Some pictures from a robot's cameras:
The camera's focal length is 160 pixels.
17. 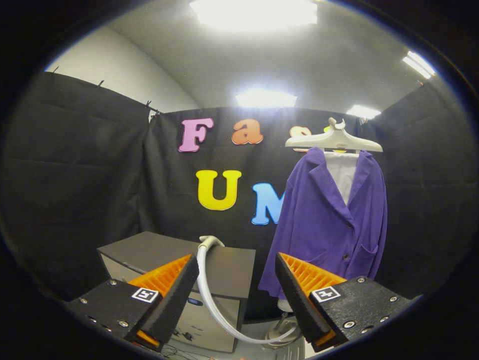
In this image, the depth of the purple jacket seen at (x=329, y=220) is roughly 17.0in.
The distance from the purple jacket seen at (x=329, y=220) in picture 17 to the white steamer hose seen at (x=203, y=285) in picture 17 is 16.0in.
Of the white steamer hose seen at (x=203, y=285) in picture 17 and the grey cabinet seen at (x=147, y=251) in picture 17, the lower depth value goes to the white steamer hose.
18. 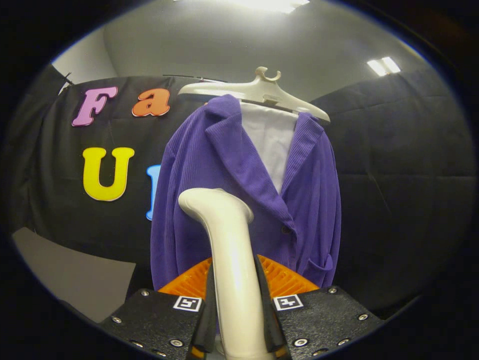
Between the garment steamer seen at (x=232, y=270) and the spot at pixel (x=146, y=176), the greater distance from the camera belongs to the spot at pixel (x=146, y=176).
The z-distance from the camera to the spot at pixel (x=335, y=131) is 29.6in.
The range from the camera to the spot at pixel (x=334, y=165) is 13.0in.
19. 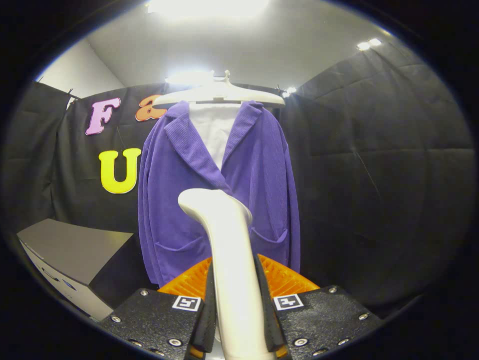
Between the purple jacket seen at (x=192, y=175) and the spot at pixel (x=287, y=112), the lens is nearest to the purple jacket seen at (x=192, y=175).
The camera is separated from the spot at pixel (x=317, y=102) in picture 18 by 34.0in.
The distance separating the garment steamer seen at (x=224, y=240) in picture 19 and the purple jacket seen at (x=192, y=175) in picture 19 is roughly 10.0in.
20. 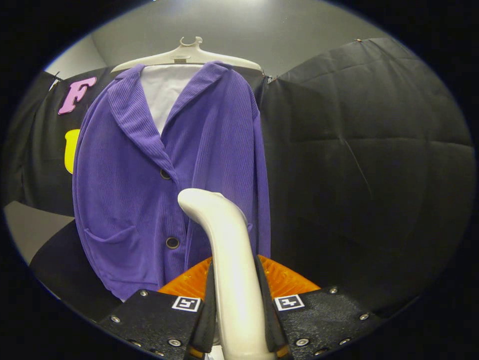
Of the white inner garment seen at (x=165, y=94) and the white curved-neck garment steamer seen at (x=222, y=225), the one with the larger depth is the white inner garment.
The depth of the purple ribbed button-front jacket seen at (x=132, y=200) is 8.9in.
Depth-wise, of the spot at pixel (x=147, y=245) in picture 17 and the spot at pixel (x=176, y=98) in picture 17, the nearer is the spot at pixel (x=147, y=245) in picture 17.
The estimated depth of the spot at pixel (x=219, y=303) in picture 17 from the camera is 10.7in.
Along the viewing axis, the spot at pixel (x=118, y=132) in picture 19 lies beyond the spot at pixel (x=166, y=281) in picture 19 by 17.8in.
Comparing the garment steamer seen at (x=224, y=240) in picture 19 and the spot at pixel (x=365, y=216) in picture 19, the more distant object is the spot at pixel (x=365, y=216) in picture 19.
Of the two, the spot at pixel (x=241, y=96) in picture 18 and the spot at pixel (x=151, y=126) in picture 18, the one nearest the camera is the spot at pixel (x=241, y=96) in picture 18.
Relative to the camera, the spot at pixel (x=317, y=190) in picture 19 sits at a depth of 30.9in.
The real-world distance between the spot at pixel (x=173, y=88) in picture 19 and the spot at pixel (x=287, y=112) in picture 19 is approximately 33.2in.
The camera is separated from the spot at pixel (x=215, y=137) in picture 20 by 9.9in.
